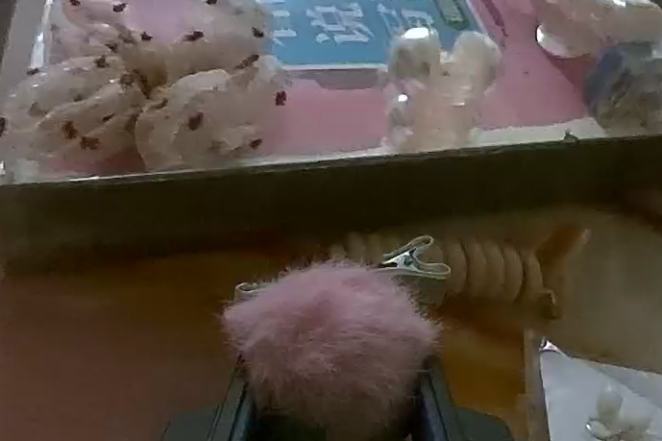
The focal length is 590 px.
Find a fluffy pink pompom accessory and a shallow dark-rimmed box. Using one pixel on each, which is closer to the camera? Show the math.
Fluffy pink pompom accessory: at (332, 344), depth ≈ 10.4 cm
Shallow dark-rimmed box: at (49, 218), depth ≈ 13.8 cm
Comparison: 10.4 < 13.8
Closer to the camera: fluffy pink pompom accessory
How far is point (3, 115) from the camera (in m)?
0.140
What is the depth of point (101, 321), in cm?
15.1
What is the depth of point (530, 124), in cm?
22.4
